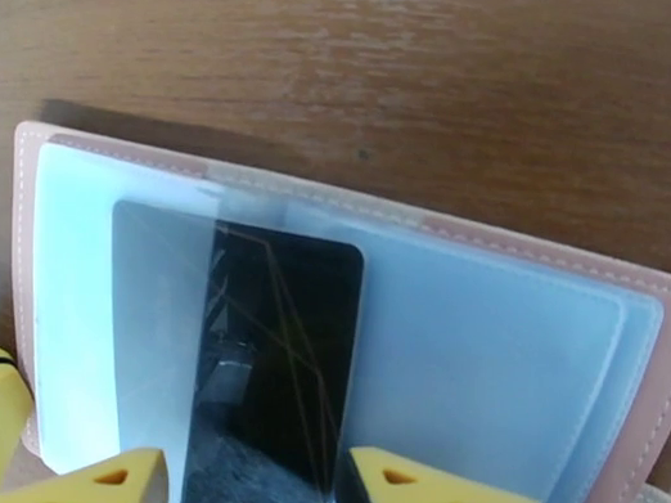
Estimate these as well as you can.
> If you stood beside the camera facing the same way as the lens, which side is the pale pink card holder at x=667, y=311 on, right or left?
right
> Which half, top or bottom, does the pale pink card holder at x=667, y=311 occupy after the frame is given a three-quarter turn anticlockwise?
bottom
